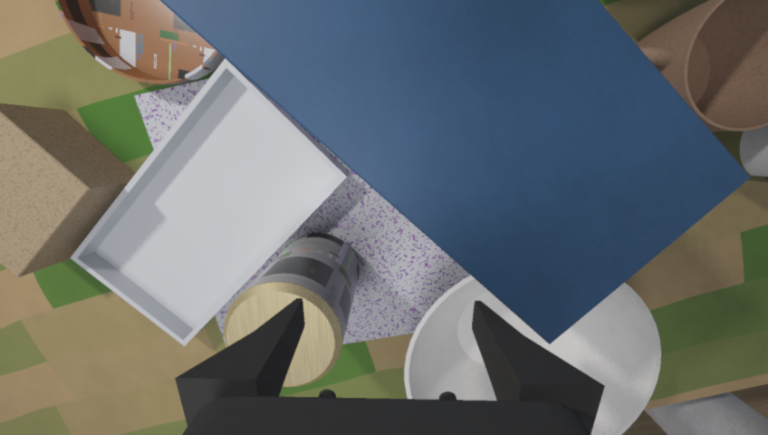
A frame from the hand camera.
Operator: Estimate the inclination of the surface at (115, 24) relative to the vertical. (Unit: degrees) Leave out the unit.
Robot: 90
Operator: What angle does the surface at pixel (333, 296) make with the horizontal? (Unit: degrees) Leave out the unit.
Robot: 90
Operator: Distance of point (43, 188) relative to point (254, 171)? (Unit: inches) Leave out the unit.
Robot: 6
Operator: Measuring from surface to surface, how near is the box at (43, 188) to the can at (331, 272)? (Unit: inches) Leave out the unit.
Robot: 6
